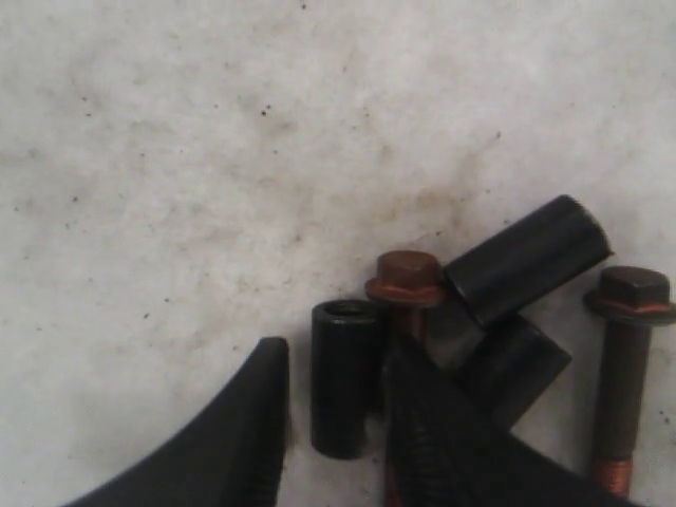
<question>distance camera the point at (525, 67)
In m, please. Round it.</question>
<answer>The point at (525, 67) sits about 0.12 meters away.</answer>
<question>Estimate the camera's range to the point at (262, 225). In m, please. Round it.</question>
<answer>0.13 meters, roughly.</answer>
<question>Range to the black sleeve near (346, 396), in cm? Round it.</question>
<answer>The camera is 12 centimeters from the black sleeve near (346, 396).</answer>
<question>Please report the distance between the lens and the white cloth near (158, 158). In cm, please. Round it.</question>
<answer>It's about 13 centimeters away.</answer>
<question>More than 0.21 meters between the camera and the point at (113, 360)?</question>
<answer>no</answer>
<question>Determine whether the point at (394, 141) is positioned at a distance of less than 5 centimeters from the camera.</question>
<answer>no</answer>
